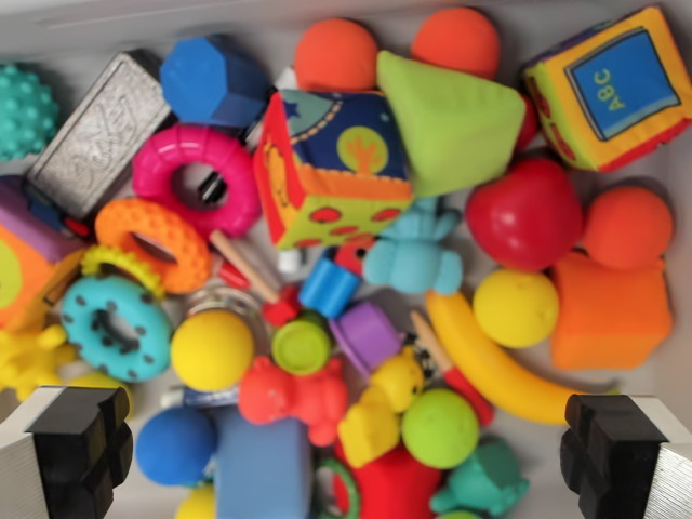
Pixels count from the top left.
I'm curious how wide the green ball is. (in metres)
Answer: ~0.059 m
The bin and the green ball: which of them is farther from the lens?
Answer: the green ball
